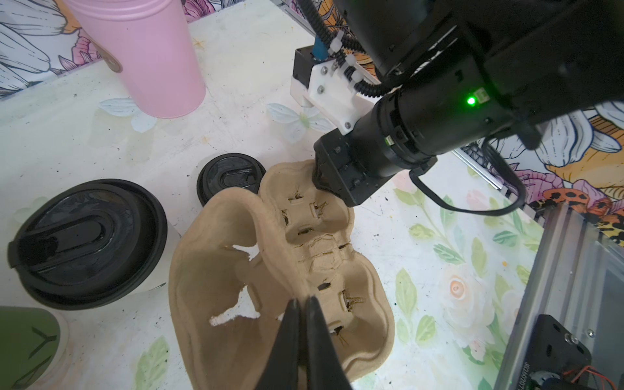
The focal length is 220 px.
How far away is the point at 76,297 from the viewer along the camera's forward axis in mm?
143

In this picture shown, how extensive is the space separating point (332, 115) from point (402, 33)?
3.63 inches

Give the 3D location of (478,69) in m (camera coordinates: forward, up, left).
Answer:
(0.107, 0.054, -0.086)

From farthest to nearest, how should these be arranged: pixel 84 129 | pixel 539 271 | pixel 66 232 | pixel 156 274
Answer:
pixel 539 271
pixel 84 129
pixel 156 274
pixel 66 232

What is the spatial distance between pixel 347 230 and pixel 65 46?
488mm

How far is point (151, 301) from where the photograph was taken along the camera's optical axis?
0.243m

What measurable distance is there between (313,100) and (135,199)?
0.558 feet

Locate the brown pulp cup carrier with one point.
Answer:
(304,236)

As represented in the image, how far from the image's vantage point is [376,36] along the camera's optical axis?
0.420 feet

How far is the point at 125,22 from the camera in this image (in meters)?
0.217

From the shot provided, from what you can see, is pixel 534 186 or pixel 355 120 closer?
pixel 355 120

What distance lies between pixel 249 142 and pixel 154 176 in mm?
136

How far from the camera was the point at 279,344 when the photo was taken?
0.066 meters

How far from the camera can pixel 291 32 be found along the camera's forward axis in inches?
17.95

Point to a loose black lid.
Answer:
[231, 177]

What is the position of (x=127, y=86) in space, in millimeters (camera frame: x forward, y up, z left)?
(291, 125, 235)

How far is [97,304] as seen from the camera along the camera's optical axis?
0.485ft

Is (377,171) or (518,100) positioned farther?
(377,171)

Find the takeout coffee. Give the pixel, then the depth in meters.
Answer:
(88, 243), 0.148 meters

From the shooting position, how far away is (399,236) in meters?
0.322
